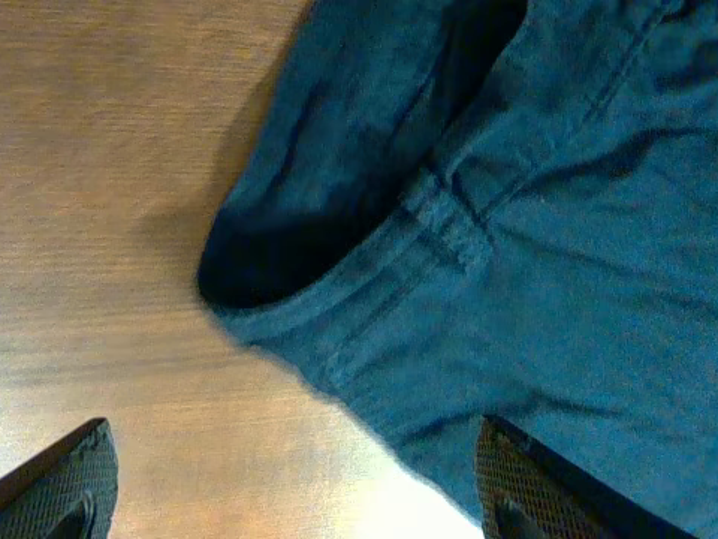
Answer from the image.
Operator: Determine the left-right offset of the cloth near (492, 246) from the fingertips. In centimeters, please.
Robot: right: 6.7cm
Operator: how far do I still have to push forward to be even with the cloth
In centimeters, please.
Robot: 8.3cm
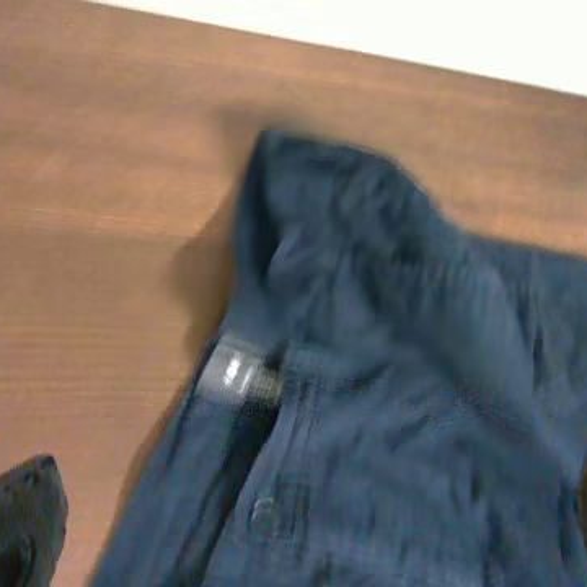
Operator: Determine the left-right offset of the grey garment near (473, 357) from the fingertips. In centimeters, please.
Robot: right: 9.7cm
Operator: how far do I still have to push forward to be even with the grey garment
In centimeters, please.
Robot: 22.2cm
